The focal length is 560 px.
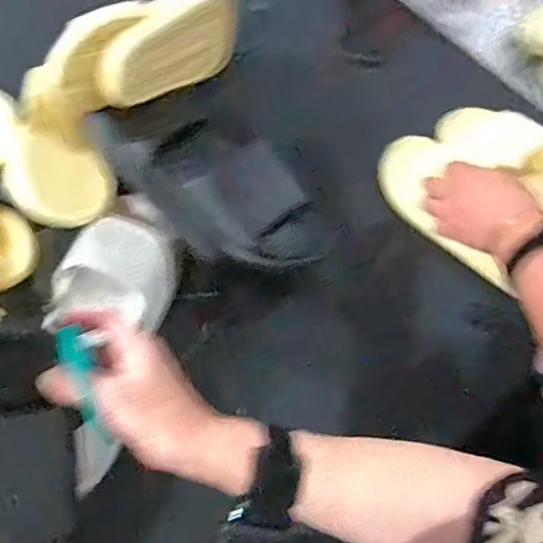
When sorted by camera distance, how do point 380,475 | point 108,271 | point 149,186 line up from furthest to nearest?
point 149,186
point 108,271
point 380,475

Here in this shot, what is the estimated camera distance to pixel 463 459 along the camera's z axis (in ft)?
1.261

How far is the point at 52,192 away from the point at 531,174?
1.880 ft

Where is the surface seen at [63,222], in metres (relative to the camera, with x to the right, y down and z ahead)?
(-0.220, -0.050, 0.586)

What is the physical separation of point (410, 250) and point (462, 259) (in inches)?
2.31

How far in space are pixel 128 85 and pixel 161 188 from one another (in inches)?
4.43

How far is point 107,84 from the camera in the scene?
600mm

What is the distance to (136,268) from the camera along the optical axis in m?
0.579

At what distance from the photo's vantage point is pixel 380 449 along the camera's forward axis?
1.269 feet

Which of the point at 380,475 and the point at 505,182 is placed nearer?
the point at 380,475

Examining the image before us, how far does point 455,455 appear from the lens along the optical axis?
0.385 m

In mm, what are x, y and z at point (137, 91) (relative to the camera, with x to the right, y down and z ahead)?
(-148, -196, 625)

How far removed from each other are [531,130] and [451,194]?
19.3cm

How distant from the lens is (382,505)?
14.55 inches

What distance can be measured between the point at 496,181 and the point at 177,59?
1.249 feet

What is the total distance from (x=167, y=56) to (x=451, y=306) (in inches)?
16.96

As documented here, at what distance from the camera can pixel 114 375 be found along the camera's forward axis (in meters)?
0.366

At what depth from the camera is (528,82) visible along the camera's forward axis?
2.991 feet

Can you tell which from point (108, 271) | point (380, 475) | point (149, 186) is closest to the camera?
point (380, 475)

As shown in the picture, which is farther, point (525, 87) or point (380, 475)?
point (525, 87)

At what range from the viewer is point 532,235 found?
53.6cm

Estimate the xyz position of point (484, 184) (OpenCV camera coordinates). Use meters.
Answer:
(0.218, -0.088, 0.605)

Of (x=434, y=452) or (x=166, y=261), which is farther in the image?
(x=166, y=261)
